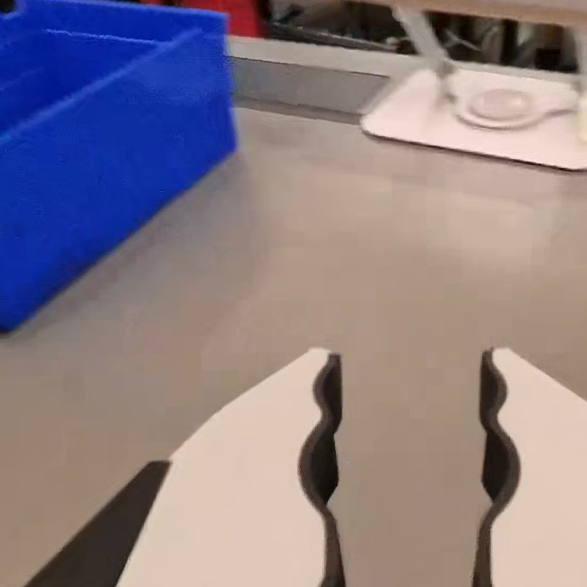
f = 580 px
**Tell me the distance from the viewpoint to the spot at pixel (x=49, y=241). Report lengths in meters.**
0.420 meters

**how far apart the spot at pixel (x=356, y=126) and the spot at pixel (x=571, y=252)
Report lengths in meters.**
0.269 meters

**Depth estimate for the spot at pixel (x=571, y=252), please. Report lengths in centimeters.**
38.6 centimeters

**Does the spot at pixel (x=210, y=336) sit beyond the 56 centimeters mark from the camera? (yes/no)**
No

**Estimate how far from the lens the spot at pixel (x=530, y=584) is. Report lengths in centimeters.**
6.3 centimeters

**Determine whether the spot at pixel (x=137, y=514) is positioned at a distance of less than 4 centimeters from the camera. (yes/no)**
No

